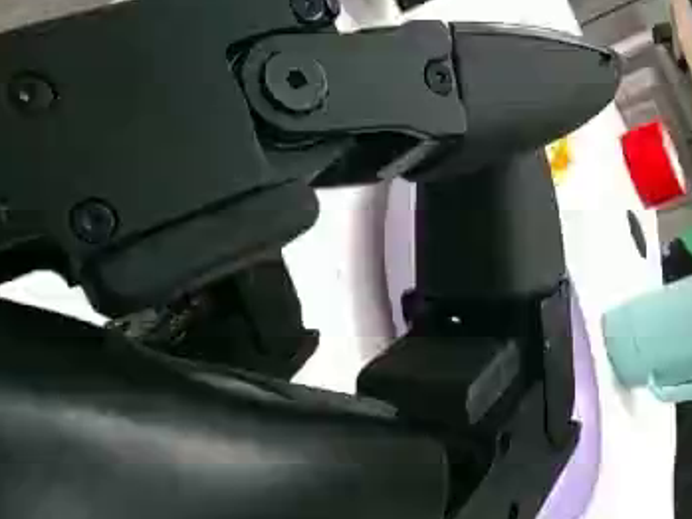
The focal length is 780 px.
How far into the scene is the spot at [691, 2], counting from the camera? 1.88 metres.
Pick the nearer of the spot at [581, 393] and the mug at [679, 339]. The spot at [581, 393].
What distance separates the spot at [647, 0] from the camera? 2.01 metres.
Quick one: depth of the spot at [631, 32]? 1.99 metres.
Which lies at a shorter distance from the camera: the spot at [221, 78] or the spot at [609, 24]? The spot at [221, 78].
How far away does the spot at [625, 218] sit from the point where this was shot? 0.74 metres.
